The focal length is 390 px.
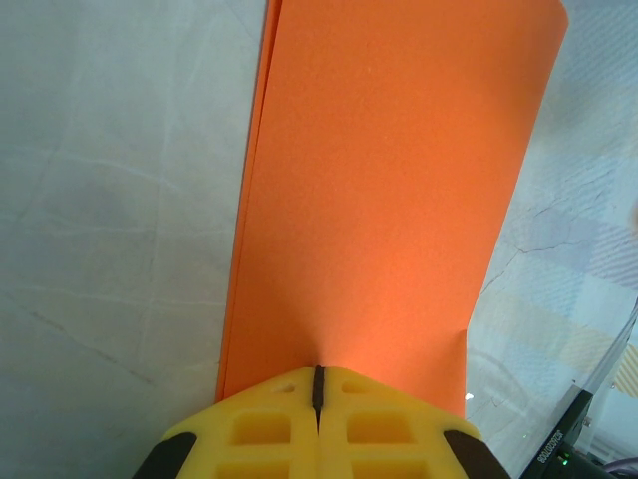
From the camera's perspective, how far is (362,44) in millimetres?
64

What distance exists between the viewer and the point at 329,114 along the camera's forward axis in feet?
0.212

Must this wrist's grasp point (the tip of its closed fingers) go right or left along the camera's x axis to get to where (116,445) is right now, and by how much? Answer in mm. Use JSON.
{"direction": "left", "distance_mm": 31}

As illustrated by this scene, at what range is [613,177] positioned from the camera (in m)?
0.199

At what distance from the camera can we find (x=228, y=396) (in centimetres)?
7.2

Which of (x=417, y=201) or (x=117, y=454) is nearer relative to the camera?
(x=117, y=454)

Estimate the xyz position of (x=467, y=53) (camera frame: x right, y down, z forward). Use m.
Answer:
(0.033, -0.040, 0.083)

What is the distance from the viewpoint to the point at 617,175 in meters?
0.202

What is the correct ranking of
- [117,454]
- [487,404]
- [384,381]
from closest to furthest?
[117,454] < [384,381] < [487,404]

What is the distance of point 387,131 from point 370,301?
38 mm

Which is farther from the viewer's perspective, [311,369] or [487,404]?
[487,404]

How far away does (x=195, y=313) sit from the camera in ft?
0.201

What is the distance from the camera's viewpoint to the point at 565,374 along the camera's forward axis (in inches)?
12.07

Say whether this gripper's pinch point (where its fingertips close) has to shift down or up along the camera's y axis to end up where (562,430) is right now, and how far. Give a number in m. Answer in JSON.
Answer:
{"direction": "down", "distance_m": 0.145}

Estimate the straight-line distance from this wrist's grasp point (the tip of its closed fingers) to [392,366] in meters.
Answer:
0.026

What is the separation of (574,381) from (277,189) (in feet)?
1.312

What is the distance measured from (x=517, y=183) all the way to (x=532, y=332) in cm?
10.7

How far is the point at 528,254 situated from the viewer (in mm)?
151

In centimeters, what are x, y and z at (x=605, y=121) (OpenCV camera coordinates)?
(12.1, -4.9, 16.0)

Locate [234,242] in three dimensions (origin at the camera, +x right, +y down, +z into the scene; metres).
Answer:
(-0.012, 0.000, 0.061)

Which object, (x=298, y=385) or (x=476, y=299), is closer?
(x=298, y=385)

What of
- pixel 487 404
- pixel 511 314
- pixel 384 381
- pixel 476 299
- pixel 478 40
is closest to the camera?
pixel 478 40

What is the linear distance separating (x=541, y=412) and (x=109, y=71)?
0.356 m

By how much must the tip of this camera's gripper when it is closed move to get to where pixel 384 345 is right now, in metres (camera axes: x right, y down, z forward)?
(0.018, -0.008, 0.009)

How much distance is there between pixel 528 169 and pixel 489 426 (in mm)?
150

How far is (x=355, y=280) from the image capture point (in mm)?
85
